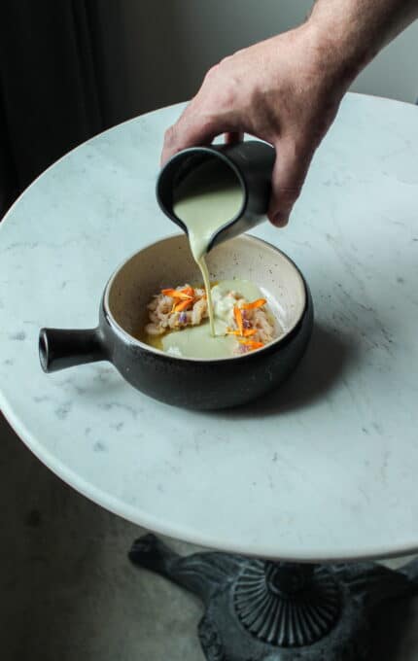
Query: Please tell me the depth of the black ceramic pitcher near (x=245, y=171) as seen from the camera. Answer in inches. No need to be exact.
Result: Estimated at 31 inches.
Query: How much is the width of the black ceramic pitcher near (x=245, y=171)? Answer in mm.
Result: Around 68 millimetres, I'd say.
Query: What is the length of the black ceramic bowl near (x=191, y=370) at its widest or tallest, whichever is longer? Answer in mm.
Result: Roughly 194 millimetres.
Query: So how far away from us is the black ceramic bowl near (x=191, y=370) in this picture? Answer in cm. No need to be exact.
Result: I'd say 76 centimetres.
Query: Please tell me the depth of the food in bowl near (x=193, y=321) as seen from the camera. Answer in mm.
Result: 864 millimetres or so.
